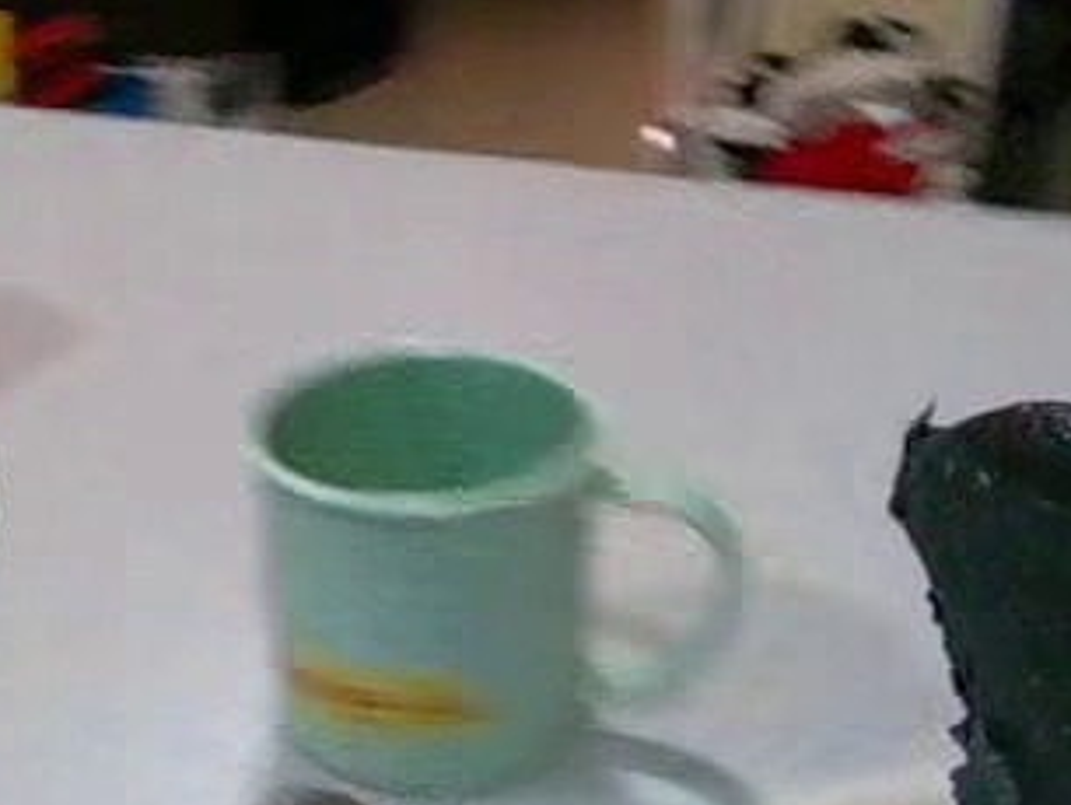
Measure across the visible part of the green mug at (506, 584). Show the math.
True size: about 9.1 cm
Endpoints: (480, 359), (528, 773)
Size in pixels = sqrt((528 - 480)^2 + (773 - 359)^2) = 417 px
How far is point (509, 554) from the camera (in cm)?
28.5
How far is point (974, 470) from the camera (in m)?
0.09
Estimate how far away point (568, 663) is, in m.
0.30
